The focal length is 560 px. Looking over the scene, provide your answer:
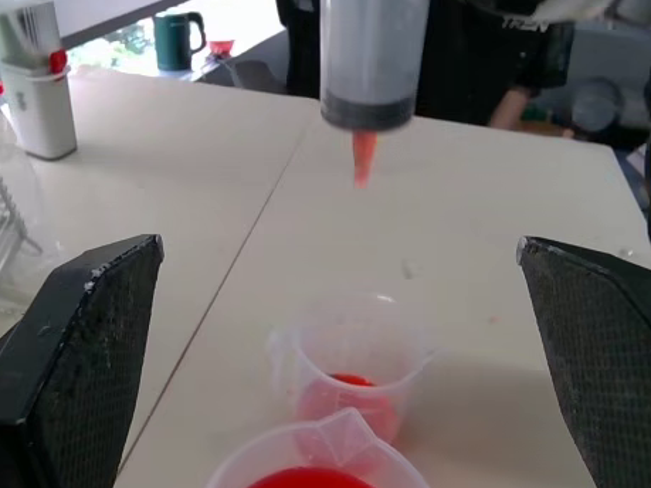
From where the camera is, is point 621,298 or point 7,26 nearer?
point 621,298

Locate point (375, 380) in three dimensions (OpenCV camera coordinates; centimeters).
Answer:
(3.3, 9.1, 38.2)

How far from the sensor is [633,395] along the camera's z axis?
2.84 inches

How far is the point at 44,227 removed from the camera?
0.452m

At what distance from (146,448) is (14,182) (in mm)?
213

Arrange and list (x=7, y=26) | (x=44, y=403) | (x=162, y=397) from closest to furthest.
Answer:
(x=44, y=403) < (x=162, y=397) < (x=7, y=26)

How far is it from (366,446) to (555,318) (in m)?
0.182

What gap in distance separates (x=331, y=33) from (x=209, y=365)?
0.818 feet

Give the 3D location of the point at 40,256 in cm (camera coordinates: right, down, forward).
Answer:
(-22.9, 1.0, 43.6)

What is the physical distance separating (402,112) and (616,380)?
0.658 feet

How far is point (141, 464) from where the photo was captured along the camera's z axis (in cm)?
33.2

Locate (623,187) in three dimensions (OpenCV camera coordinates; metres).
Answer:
(0.345, -0.066, 0.668)

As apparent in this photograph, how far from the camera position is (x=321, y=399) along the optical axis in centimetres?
32.5

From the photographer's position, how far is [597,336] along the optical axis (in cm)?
8.0

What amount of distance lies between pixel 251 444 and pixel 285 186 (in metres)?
0.374

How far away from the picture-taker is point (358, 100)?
251 millimetres

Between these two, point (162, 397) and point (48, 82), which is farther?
point (48, 82)

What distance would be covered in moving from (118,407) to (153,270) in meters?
0.026

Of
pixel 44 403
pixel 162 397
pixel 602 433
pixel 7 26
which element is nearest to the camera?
pixel 44 403

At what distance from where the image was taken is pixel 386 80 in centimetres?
24.4

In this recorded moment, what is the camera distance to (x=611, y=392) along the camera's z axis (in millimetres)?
76

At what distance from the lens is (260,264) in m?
0.485

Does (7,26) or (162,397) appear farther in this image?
(7,26)
